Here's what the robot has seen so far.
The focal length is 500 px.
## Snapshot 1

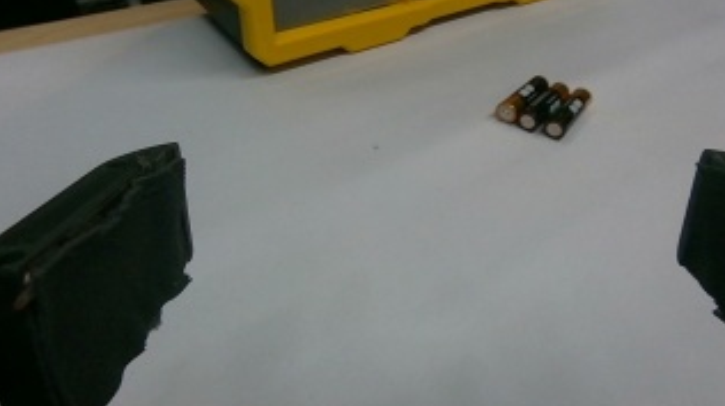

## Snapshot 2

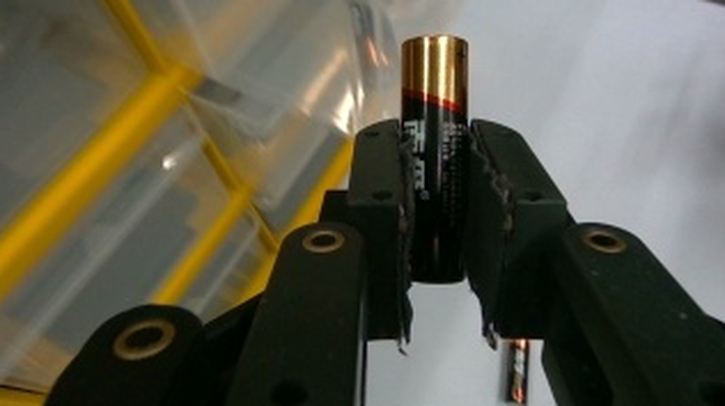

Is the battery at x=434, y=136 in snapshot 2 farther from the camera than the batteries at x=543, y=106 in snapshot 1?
no

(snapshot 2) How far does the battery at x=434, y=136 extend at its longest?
roughly 5cm

